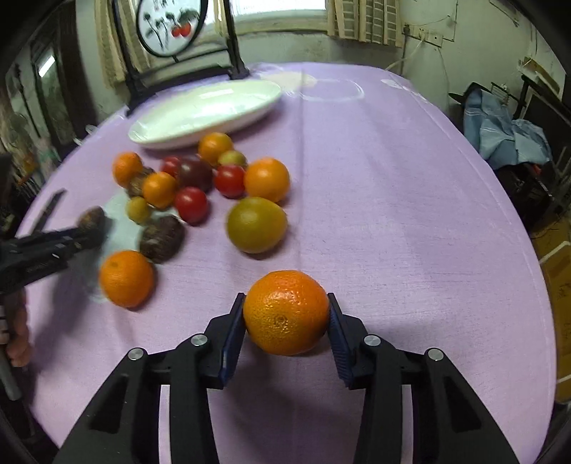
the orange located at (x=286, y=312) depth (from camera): 9.6 centimetres.
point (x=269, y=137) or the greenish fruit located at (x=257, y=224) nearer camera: The greenish fruit located at (x=257, y=224).
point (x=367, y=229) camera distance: 15.8 centimetres.
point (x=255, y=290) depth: 10.7 centimetres.
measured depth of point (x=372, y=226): 15.9 centimetres.
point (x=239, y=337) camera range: 9.2 centimetres.
